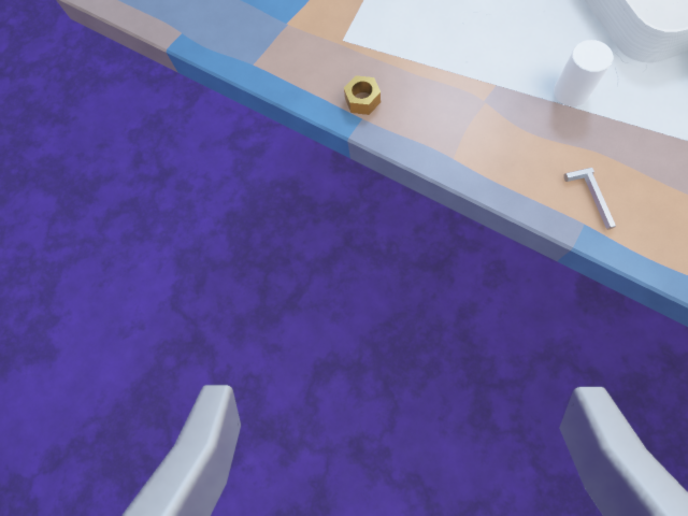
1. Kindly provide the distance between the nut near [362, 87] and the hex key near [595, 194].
19.3 centimeters.
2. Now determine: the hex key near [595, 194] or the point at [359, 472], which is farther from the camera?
The point at [359, 472].
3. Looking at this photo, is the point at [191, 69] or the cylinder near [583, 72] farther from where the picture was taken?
The point at [191, 69].
